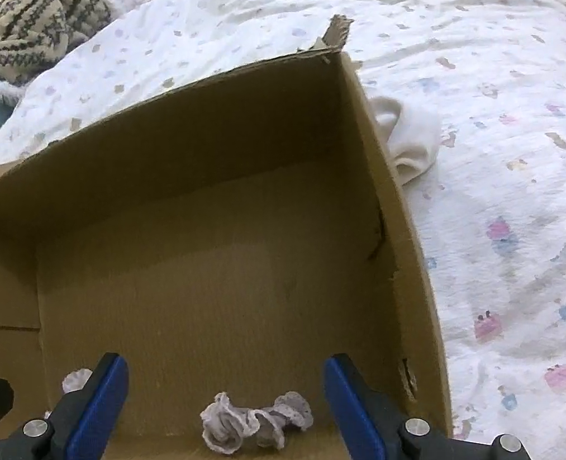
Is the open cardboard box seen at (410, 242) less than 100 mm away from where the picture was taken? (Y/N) N
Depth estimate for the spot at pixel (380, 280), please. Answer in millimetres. Approximately 195 mm.
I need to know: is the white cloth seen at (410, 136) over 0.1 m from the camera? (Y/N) Y
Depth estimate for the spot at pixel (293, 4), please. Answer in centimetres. Looks like 59.8 cm.
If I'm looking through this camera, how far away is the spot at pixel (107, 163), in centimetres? 18.6 cm.
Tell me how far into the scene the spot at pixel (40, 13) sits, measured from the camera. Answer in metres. 0.585 m or so.
